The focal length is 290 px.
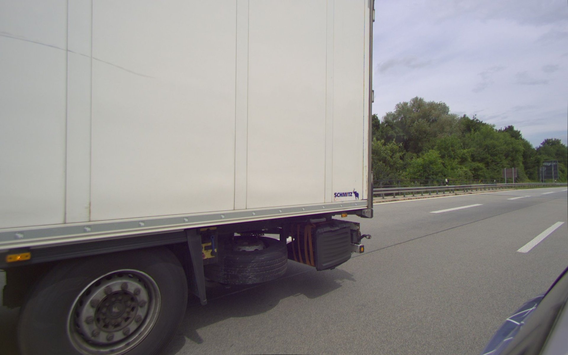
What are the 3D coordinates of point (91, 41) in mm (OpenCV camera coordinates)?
(-1224, -827, 1904)

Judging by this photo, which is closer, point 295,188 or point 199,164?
point 199,164

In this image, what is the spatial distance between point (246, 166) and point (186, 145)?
1.91 feet

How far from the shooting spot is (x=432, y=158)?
4098 cm

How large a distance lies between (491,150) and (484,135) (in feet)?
8.85

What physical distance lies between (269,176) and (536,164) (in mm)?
78925

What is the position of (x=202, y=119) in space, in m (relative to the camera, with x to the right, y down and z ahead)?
(-0.64, -0.44, 2.41)

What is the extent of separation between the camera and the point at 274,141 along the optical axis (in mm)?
2858

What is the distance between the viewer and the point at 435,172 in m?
39.9

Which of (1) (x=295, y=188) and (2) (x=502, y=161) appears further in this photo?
(2) (x=502, y=161)

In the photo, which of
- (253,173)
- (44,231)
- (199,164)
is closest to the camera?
(44,231)

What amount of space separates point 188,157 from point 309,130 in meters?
1.45

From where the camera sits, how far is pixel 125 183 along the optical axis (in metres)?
2.04

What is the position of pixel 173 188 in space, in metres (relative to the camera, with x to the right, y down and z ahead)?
(-0.81, 0.10, 2.24)

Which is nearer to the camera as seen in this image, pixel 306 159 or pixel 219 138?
pixel 219 138

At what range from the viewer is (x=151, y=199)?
7.04ft

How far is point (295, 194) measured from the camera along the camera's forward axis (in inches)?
122

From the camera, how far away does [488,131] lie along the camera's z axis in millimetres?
48240

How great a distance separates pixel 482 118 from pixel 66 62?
66188mm

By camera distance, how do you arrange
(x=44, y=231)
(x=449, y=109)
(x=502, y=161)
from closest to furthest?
(x=44, y=231)
(x=502, y=161)
(x=449, y=109)

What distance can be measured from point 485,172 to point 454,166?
253 inches

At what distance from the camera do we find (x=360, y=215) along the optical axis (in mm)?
10834

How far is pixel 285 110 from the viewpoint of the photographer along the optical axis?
302cm
